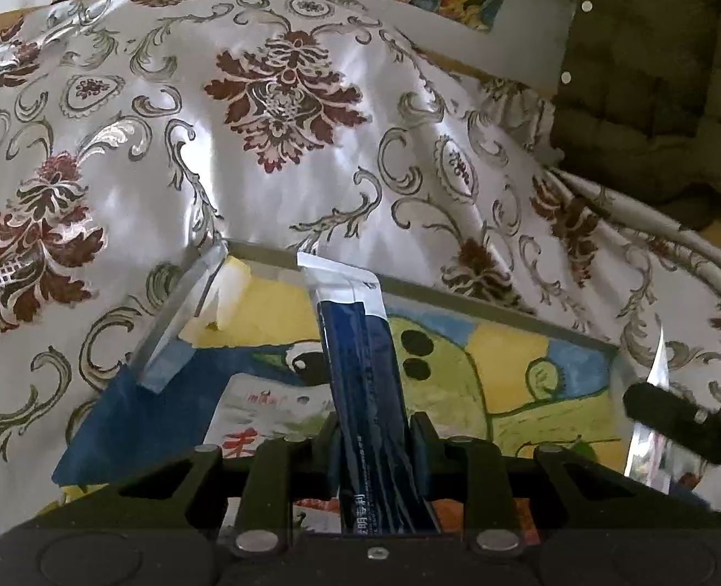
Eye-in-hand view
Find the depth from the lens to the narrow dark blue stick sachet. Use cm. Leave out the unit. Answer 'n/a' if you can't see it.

14.8

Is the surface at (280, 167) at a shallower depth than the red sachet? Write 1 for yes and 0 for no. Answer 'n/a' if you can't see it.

n/a

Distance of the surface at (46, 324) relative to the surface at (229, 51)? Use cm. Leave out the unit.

30.6

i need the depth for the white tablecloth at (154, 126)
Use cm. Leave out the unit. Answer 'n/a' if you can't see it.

29.3

